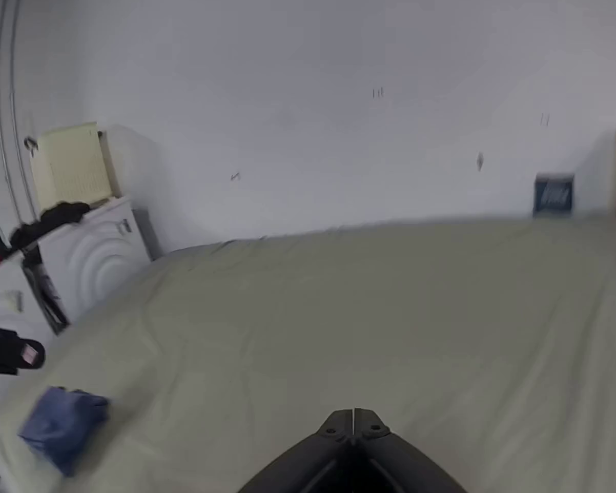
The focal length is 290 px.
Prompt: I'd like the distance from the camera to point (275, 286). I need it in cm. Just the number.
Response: 74.7

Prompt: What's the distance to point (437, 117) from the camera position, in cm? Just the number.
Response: 92.6

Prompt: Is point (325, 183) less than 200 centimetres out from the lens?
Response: yes

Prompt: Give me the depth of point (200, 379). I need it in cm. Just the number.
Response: 45.8

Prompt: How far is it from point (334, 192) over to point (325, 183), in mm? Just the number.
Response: 55

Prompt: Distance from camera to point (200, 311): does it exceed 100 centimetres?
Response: no

